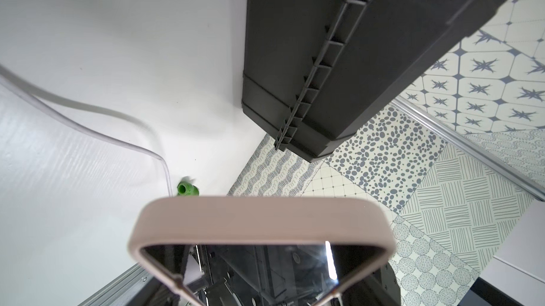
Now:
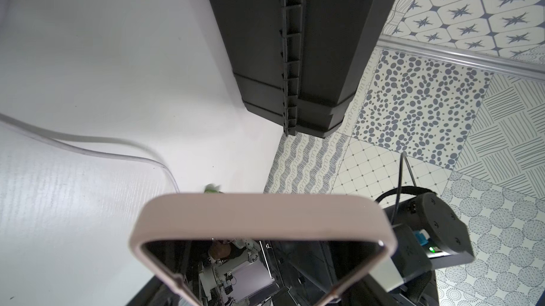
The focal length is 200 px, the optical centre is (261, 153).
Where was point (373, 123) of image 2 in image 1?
[345, 155]
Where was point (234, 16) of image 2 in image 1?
[268, 24]
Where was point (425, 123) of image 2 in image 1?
[387, 168]
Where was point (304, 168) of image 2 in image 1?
[274, 178]
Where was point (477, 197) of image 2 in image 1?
[410, 242]
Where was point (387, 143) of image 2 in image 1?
[353, 176]
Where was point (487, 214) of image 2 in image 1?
[414, 258]
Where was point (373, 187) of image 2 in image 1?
hidden
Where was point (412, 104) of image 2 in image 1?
[381, 148]
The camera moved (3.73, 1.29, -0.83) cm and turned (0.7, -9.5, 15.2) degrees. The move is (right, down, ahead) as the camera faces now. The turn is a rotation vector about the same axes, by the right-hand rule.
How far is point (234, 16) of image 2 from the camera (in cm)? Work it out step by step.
In image 1: (268, 24)
Lens distortion: small, but non-square pixels can throw off triangulation
Depth by eye ≈ 21.3 cm
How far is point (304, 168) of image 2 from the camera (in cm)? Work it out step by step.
In image 1: (274, 178)
Lens distortion: small
Corrected for the turn = (274, 178) rotated by (-0.7, 9.5, -15.2) degrees = (314, 172)
Shift in x = 314 - 304 = 10 px
Pixels from centre = 314 - 261 = 53 px
Depth = (focal length · move right - pixels from centre · move ahead) / shift = (200 · 3.73 - 53 · (-0.83)) / 10 = (746 - (-43.99)) / 10 = 789.99 / 10 = 79.0 cm
